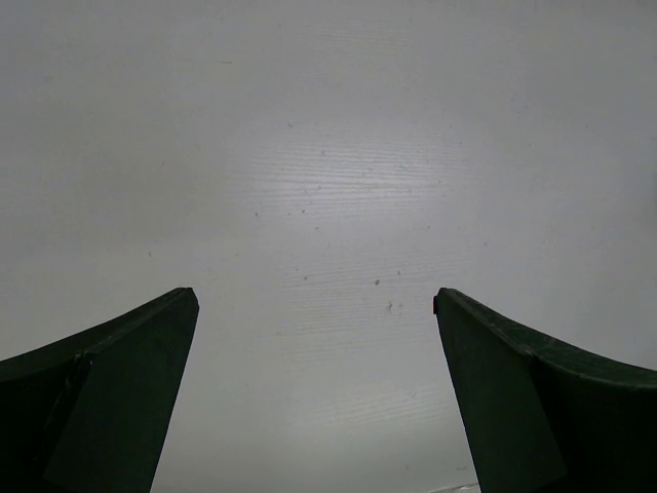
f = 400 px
At what distance from the camera does the spot at pixel column 257, row 103 appear in metres?
=> 0.378m.
Please determine whether the spot at pixel column 545, row 435 is closer to the camera than the spot at pixel column 84, row 133. Answer yes or no.
=> Yes.
For this image, is the camera closer to the spot at pixel column 375, row 271 or not, when compared with the spot at pixel column 600, row 156? Answer yes or no.
=> Yes.
What's the z-distance of the spot at pixel column 221, row 78 from the camera in metres?
=> 0.373m.
Need depth of the spot at pixel column 199, row 415 from the camera. Measure in metres.
=> 0.341m.
Work out how far the spot at pixel column 199, row 415 is from the spot at pixel column 600, row 156. Measure in metres.
=> 0.518m.
How much is the distance from the spot at pixel column 257, row 103 to the spot at pixel column 375, row 271 in metres?
=> 0.196m.
